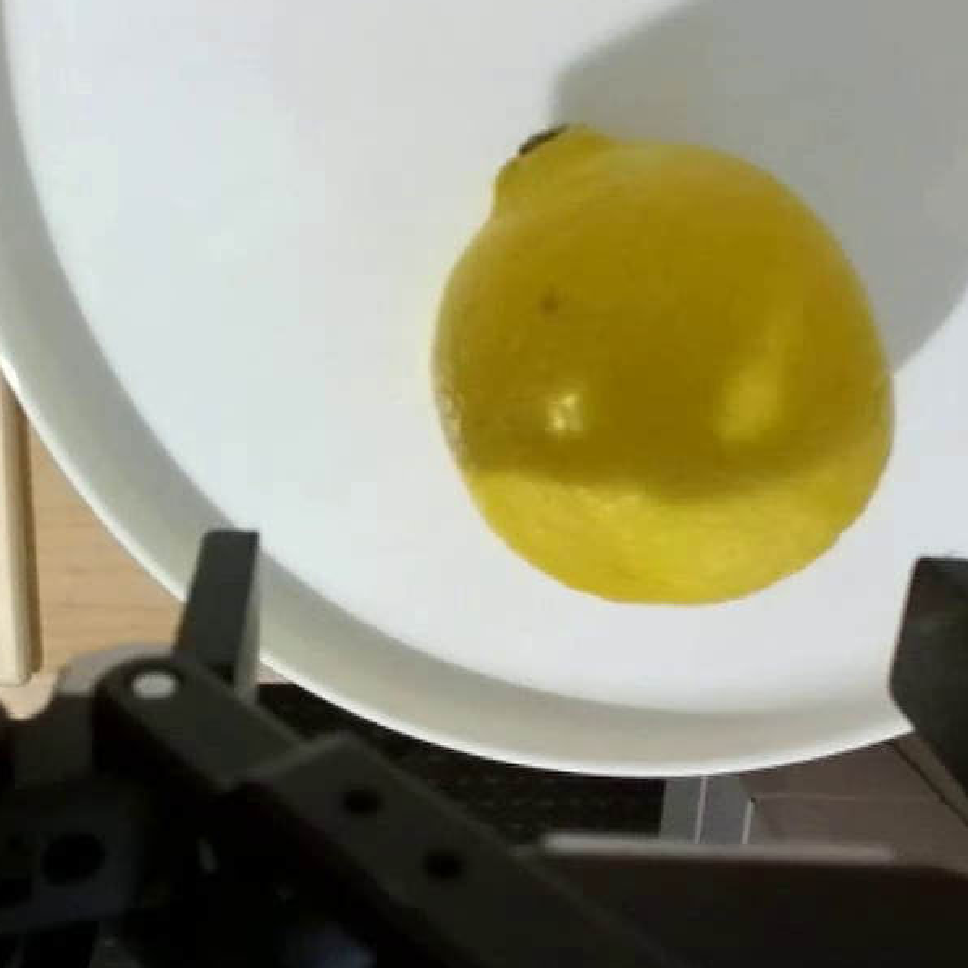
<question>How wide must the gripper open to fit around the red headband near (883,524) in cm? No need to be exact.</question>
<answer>I can't tell, because I don't see any red headband.</answer>
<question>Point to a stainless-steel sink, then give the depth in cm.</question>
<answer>I can't spot any stainless-steel sink.</answer>
<question>need width of the lemon near (663,378)
In cm, please. No need to be exact.</question>
<answer>Roughly 6 cm.</answer>
